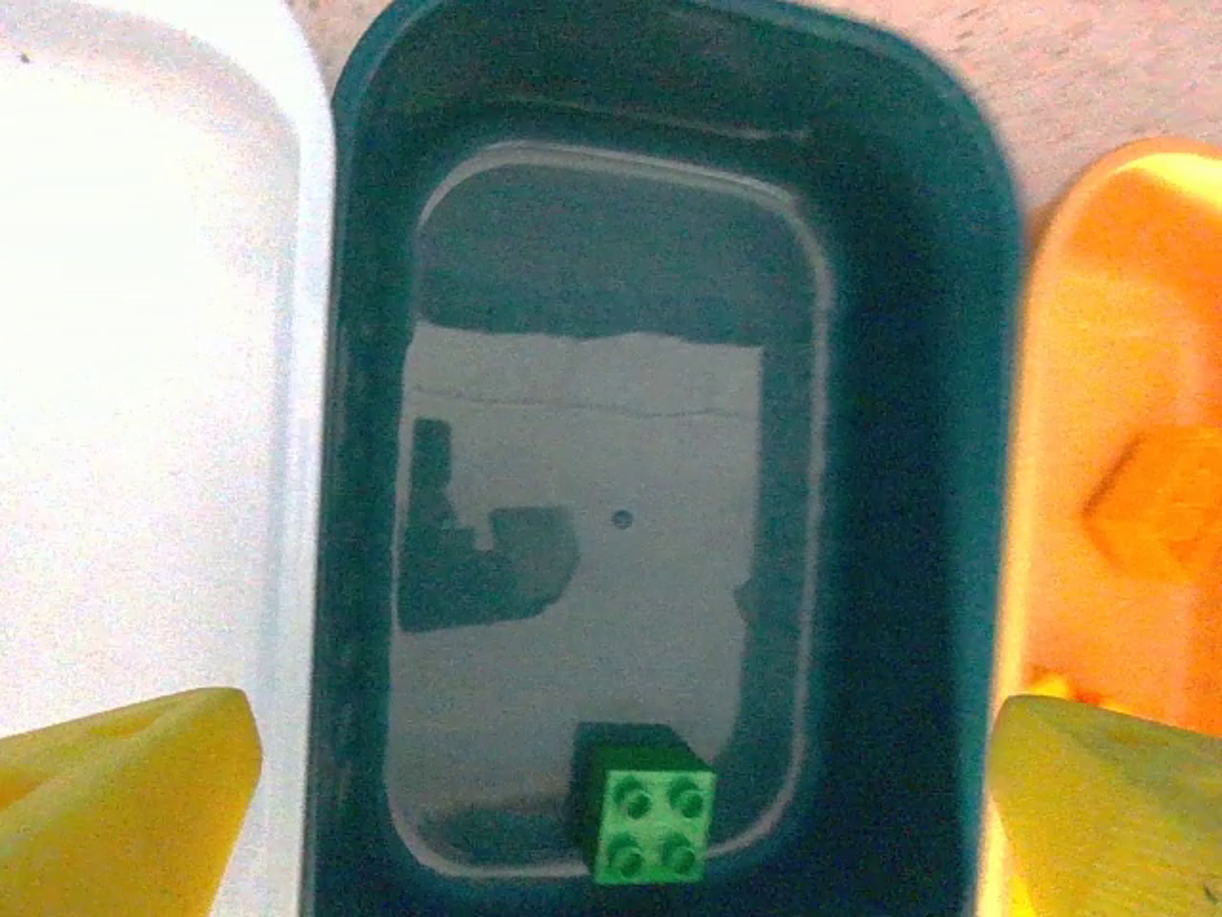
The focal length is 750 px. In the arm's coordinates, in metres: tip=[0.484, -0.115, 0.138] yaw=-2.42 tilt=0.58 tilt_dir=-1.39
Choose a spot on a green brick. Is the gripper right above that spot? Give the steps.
Green brick: at (646, 828)
Spot straight below the gripper: (486, 585)
Offset right in the picture ≈ 0.041 m
Offset up in the picture ≈ -0.065 m
Picture right, in the arm's axes = (cos(yaw), sin(yaw)) = (cos(-2.42), sin(-2.42)) = (-0.751, -0.661)
Picture up, in the arm's axes = (-sin(yaw), cos(yaw)) = (0.661, -0.751)
Move = offset right · picture right + offset up · picture up = 0.041 · (-0.751, -0.661) + (-0.065) · (0.661, -0.751) = (-0.074, 0.022) m
Goal = tip + move = (0.484, -0.115) + (-0.074, 0.022) = (0.410, -0.093) m
Length of the move = √((-0.074)² + 0.022²) = 0.077 m
Lined up (within 0.02 m)? 0.077 ≥ 0.02, so no
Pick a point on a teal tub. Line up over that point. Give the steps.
Teal tub: at (917, 287)
Spot straight below the gripper: (486, 585)
Offset right in the picture ≈ 0.114 m
Offset up in the picture ≈ 0.085 m
Picture right, in the arm's axes = (cos(yaw), sin(yaw)) = (cos(-2.42), sin(-2.42)) = (-0.751, -0.661)
Picture up, in the arm's axes = (-sin(yaw), cos(yaw)) = (0.661, -0.751)
Move = offset right · picture right + offset up · picture up = 0.114 · (-0.751, -0.661) + 0.085 · (0.661, -0.751) = (-0.029, -0.139) m
Goal = tip + move = (0.484, -0.115) + (-0.029, -0.139) = (0.455, -0.254) m
Length of the move = √((-0.029)² + (-0.139)²) = 0.142 m
Lined up already (within 0.02 m)? 0.142 ≥ 0.02, so no
